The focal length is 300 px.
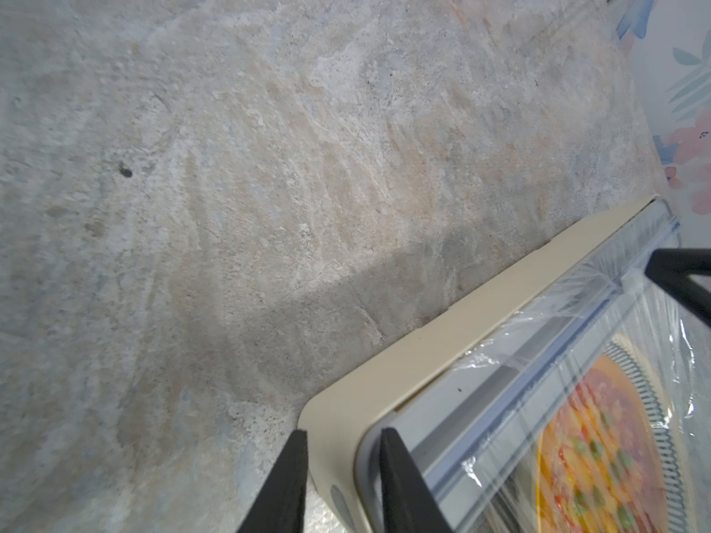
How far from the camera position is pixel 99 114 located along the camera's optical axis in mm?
125

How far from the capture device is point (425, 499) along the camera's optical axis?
65mm

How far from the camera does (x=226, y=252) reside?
0.460ft

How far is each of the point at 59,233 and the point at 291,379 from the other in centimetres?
11.0

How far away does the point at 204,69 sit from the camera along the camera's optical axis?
0.498 ft

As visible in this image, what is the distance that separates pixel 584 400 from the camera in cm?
22.5

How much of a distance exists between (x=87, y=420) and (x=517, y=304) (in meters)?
0.193

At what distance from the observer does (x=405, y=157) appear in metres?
0.211

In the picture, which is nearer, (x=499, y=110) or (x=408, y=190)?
(x=408, y=190)

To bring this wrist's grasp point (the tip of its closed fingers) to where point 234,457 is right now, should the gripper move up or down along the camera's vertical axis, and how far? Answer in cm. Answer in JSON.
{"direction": "down", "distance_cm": 2.6}

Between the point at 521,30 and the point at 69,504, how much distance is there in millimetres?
486

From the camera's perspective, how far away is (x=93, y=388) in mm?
108

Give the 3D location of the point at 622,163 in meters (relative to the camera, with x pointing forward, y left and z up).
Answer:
(0.407, -0.349, 0.126)

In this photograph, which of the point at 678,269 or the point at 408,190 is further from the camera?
the point at 408,190

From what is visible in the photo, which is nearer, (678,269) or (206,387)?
(206,387)

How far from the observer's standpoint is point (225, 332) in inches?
5.26

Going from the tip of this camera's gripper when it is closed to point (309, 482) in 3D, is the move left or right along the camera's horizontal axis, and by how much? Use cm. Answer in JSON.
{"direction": "left", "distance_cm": 1.8}

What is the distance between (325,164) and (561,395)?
169mm

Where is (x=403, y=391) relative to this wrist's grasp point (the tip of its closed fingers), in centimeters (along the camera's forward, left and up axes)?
(1.7, -2.1, 0.8)

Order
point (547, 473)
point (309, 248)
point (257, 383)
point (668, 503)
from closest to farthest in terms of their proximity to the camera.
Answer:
point (257, 383) → point (309, 248) → point (547, 473) → point (668, 503)

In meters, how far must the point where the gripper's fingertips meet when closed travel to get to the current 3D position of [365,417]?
0.012

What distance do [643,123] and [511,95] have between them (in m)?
0.351

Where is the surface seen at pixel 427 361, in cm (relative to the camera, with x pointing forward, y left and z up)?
(13.0, -3.1, -3.9)

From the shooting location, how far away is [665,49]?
505 mm

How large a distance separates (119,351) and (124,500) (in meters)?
0.051

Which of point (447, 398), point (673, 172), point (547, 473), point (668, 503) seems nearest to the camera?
point (447, 398)

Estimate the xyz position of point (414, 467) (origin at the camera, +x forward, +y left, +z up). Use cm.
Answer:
(7.5, -1.5, -4.8)
